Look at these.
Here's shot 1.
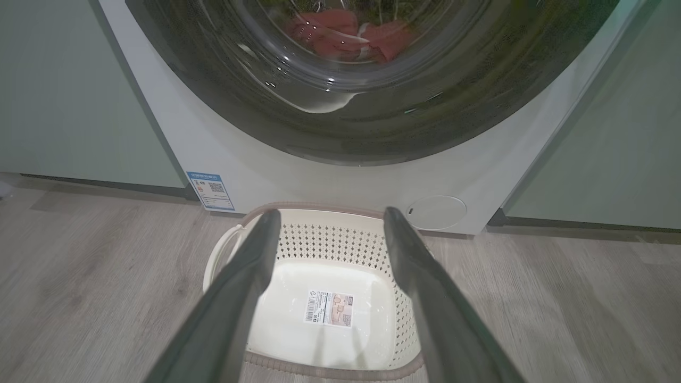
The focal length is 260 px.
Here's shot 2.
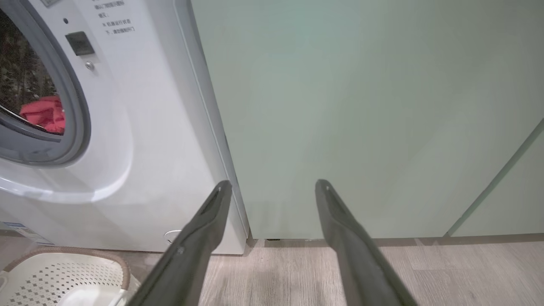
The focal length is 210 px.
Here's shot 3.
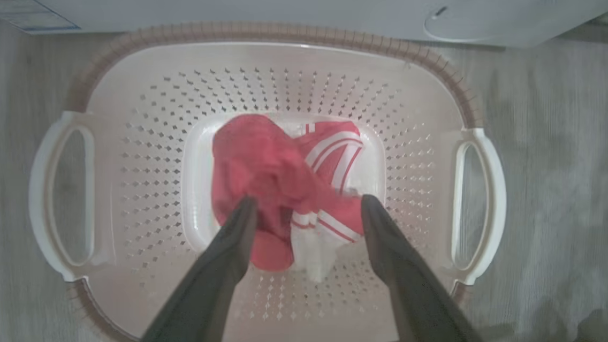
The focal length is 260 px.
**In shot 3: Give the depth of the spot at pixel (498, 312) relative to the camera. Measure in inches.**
14.0

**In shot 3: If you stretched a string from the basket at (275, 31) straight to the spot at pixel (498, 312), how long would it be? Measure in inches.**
18.6

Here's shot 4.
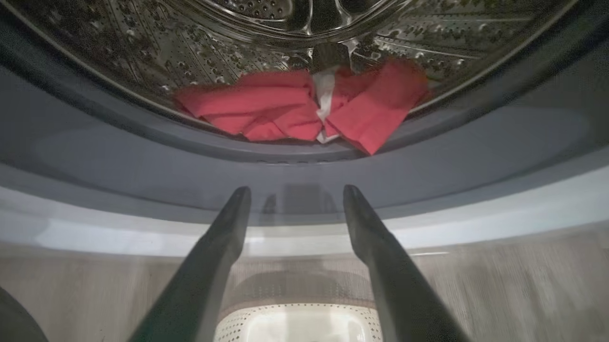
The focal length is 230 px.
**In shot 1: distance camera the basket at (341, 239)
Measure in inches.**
20.1

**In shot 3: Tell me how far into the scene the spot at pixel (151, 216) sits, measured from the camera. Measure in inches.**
12.4

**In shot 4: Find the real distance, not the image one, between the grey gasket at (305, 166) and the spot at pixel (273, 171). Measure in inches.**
1.1

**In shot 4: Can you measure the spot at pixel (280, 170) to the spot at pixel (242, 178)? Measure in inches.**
1.4

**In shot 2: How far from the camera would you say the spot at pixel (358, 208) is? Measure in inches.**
15.7

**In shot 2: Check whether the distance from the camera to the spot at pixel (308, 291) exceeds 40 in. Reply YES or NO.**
NO

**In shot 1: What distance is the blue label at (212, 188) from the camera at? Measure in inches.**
21.9

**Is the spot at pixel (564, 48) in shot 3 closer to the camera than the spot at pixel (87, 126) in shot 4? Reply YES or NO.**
NO

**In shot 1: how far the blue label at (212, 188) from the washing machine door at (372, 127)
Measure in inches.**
14.9

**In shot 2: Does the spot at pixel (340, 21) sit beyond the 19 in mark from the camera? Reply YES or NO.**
NO

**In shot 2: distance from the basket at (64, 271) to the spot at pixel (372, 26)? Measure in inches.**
30.3

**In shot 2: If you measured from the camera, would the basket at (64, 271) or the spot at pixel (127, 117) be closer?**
spot at pixel (127, 117)

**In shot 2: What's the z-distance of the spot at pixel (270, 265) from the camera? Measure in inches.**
21.2

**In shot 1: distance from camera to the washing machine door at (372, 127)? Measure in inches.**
14.6

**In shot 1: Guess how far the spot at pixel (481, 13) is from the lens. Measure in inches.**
11.2

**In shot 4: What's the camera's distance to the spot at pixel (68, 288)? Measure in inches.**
18.1

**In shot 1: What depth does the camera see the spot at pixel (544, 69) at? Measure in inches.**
11.1

